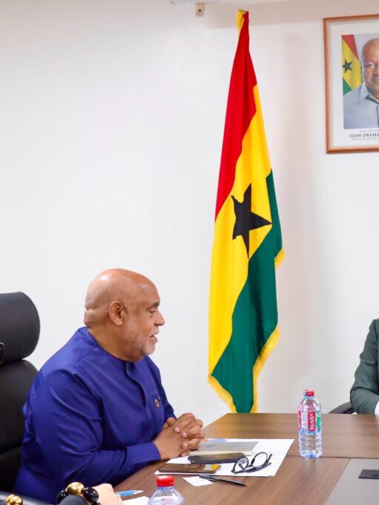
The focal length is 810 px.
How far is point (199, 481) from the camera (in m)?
2.17
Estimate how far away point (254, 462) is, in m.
2.29
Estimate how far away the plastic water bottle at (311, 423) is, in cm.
243.6
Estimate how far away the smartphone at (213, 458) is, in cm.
235.7
